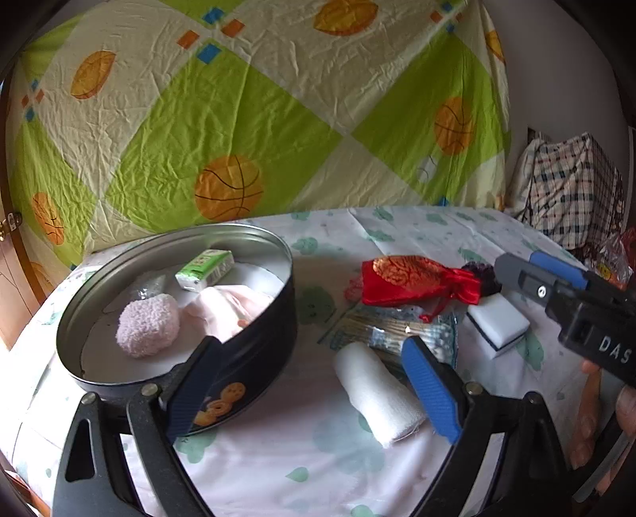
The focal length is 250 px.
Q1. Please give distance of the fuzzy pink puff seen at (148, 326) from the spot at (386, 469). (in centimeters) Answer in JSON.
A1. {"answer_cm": 22.6}

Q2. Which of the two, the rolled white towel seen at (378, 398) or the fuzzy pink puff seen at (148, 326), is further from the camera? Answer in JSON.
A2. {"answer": "fuzzy pink puff"}

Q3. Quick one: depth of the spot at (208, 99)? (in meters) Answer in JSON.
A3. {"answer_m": 0.339}

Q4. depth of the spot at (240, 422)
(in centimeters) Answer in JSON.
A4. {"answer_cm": 14.8}

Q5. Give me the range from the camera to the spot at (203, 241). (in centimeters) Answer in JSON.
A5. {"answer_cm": 32.5}

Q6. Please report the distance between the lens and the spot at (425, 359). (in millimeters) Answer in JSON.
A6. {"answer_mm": 86}

